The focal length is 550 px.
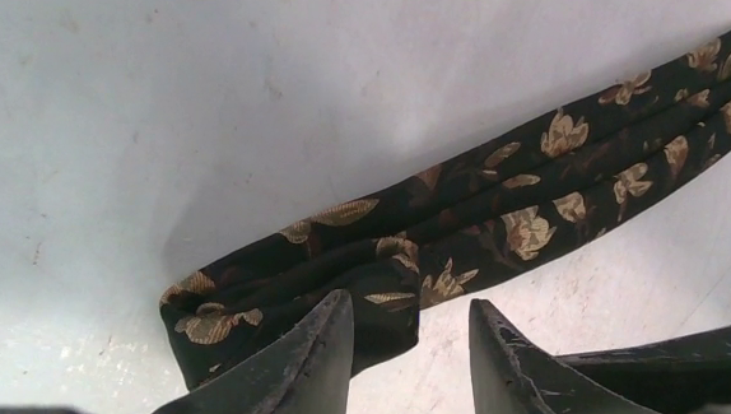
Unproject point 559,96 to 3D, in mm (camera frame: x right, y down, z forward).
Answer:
(84, -47, 232)

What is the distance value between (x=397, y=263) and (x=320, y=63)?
6.5 cm

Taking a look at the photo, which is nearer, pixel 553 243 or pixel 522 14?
pixel 522 14

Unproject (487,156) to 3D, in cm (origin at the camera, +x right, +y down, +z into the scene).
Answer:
(4.7, -1.9, 20.7)

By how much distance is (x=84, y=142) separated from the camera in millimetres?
140

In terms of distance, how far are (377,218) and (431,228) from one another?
2.6 cm

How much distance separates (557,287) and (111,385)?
0.20 m

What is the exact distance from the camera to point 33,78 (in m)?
0.13

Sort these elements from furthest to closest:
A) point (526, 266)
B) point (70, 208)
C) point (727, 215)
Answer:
1. point (727, 215)
2. point (526, 266)
3. point (70, 208)

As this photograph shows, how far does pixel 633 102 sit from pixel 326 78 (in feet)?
0.53

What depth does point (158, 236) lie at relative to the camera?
154 mm

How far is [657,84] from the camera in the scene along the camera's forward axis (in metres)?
0.26

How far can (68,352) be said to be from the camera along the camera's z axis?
147mm

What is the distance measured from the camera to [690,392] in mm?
137

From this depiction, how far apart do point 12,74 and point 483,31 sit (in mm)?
145

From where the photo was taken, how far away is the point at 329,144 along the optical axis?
177 millimetres

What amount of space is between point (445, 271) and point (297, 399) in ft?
0.40

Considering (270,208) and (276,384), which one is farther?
(270,208)

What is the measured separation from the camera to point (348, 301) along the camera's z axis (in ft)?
0.48

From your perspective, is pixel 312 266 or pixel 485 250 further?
pixel 485 250

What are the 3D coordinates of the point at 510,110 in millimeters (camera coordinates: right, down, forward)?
(58, -39, 217)

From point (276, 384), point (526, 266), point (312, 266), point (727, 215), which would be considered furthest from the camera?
point (727, 215)

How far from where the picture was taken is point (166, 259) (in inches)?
6.15
